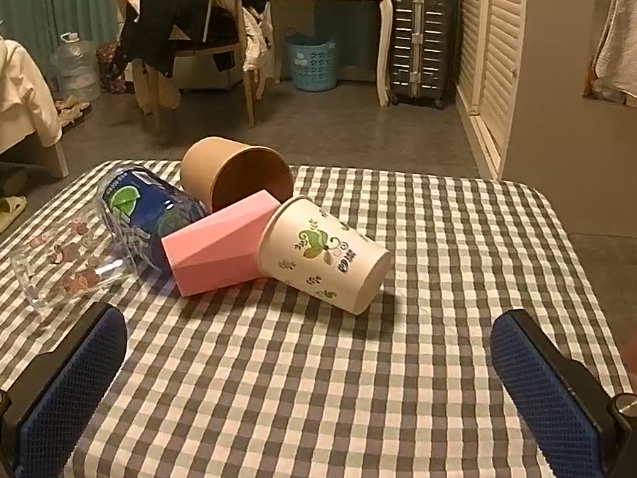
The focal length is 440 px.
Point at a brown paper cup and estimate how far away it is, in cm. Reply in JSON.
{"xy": [222, 171], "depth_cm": 38.1}
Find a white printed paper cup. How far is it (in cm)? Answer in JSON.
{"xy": [308, 248], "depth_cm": 30.2}
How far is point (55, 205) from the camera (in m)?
0.460
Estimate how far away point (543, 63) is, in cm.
101.0
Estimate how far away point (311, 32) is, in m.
2.594
